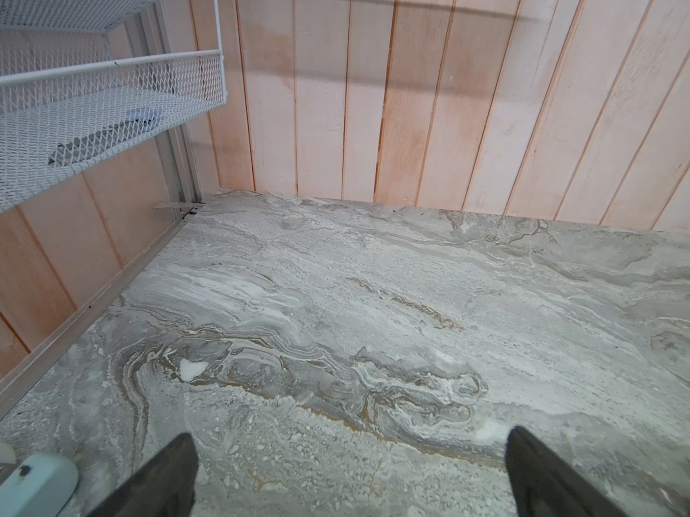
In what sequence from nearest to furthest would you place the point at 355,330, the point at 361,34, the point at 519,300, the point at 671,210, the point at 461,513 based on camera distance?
the point at 461,513 → the point at 355,330 → the point at 519,300 → the point at 361,34 → the point at 671,210

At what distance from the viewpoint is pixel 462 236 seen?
0.416 metres

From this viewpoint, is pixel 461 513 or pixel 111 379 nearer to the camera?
pixel 461 513

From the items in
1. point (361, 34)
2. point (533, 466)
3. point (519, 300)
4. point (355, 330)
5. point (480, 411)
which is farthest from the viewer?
point (361, 34)

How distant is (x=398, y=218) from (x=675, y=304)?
12.58 inches

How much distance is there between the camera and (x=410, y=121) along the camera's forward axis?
0.431 metres

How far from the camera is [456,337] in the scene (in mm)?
277

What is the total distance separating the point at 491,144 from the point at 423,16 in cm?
17.4

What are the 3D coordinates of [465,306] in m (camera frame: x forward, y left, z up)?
(0.310, -0.121, -0.046)

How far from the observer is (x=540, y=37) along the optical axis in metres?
0.375

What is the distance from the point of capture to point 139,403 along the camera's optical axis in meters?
0.216

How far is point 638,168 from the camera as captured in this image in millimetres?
433

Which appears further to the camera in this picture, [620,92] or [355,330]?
[620,92]

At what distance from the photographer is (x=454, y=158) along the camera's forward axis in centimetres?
44.9

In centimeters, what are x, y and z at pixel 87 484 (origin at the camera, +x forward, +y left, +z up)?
(17.7, 14.7, -12.1)

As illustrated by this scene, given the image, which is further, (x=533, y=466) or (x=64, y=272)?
(x=64, y=272)

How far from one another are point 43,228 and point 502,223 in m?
0.533

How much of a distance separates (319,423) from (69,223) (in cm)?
31.9

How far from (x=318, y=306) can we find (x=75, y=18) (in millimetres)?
312

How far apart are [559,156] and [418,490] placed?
1.463 ft

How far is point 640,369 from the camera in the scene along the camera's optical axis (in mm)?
260

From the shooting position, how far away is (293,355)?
0.254 meters

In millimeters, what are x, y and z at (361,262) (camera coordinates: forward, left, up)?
(357, -19, -6)
